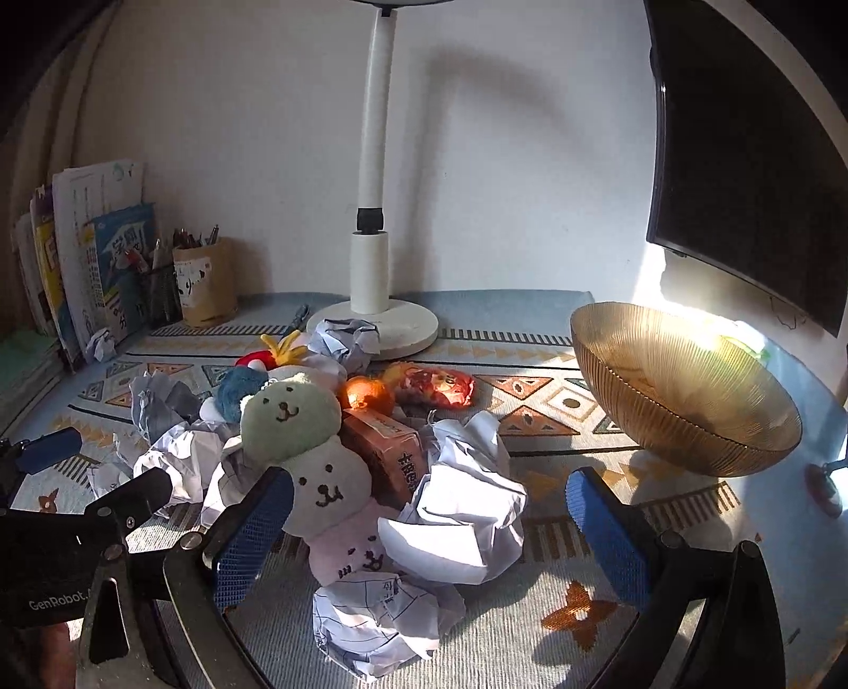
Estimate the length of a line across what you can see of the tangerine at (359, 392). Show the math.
Actual span ≈ 3.7 cm
Endpoints: (340, 389), (394, 399)
Apparent span = sqrt((394 - 340)^2 + (399 - 389)^2) = 55 px
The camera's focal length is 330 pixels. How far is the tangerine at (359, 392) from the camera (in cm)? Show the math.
Depth = focal length * actual span / apparent span = 330 * 3.7 / 55 = 22.2 cm
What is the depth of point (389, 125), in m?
0.34
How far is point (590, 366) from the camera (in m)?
0.23
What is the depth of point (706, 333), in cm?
30.1
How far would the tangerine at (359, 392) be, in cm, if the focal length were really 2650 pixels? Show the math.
Depth = focal length * actual span / apparent span = 2650 * 3.7 / 55 = 178.3 cm
